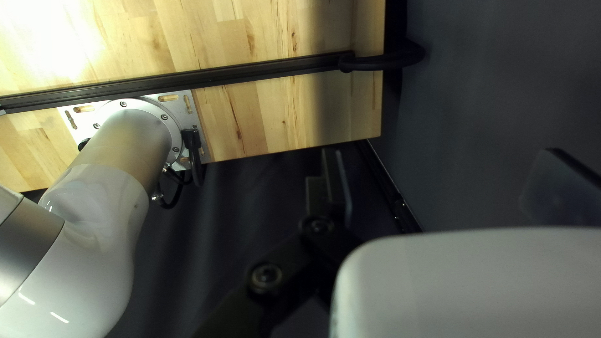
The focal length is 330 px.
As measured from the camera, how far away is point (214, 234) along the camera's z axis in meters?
0.70

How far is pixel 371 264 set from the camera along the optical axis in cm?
7.3

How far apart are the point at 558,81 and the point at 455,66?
0.15 meters

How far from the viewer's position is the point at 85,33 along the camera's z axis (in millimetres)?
423

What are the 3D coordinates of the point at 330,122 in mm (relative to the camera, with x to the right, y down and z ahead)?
(52, -71, 530)

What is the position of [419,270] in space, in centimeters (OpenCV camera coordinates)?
(2.6, 2.2, 7.0)

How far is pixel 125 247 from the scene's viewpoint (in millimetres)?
301

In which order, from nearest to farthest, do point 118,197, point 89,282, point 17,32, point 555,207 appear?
point 555,207 < point 89,282 < point 118,197 < point 17,32

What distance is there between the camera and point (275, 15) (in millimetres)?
437

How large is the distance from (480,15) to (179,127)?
422 mm

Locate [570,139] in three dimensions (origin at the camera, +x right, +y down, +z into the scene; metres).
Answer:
(0.243, -0.024, 0.295)

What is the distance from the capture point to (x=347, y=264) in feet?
0.25

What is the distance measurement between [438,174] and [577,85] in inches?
10.18

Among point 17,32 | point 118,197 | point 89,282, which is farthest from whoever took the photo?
point 17,32

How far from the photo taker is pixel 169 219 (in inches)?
28.99

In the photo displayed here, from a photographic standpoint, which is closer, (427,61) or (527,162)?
(527,162)

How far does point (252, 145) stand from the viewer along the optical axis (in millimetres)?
537

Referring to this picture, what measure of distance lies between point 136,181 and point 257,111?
21.0 centimetres

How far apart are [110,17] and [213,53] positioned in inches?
5.11

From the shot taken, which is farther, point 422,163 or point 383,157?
point 383,157

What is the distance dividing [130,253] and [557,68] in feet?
1.37

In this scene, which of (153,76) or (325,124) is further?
(325,124)

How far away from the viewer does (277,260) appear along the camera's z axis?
0.316ft
